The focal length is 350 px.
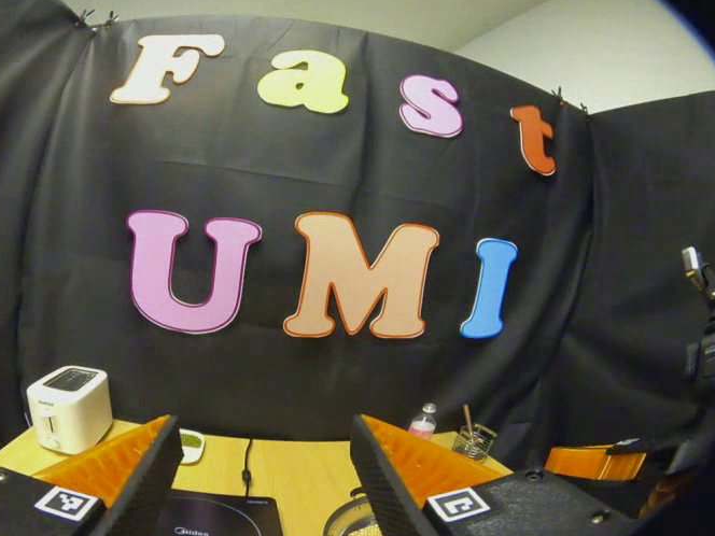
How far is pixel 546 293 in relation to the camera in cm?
87.9

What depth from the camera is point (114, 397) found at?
57.8 centimetres

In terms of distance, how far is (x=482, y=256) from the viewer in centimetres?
84.5

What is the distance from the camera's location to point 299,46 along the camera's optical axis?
2.406 feet

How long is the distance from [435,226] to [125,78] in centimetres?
89.2

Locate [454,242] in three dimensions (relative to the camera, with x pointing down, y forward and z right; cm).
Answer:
(-6.9, 82.8, 24.4)

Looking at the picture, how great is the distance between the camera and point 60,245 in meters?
0.548

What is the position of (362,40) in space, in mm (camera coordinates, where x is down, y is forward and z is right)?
(-724, 783, 66)

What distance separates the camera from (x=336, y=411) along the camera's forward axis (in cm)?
75.4

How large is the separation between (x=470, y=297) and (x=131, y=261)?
0.804 metres

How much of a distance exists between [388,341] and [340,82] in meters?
0.724

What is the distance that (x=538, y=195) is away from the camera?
92.5 cm

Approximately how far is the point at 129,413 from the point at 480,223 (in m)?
0.999

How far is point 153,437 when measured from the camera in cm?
10.1

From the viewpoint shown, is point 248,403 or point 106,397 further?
point 248,403

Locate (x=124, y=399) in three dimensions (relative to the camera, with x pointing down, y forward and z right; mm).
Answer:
(346, 586, -499)

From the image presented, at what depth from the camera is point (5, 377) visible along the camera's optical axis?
429mm

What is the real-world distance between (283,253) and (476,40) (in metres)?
1.493

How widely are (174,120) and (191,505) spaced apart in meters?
0.868

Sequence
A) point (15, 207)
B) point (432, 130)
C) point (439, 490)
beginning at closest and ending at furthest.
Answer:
point (439, 490) → point (15, 207) → point (432, 130)

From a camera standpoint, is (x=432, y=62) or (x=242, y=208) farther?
(x=432, y=62)

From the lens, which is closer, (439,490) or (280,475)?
(439,490)

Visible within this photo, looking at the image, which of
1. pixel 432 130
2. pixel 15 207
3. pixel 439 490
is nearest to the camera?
pixel 439 490
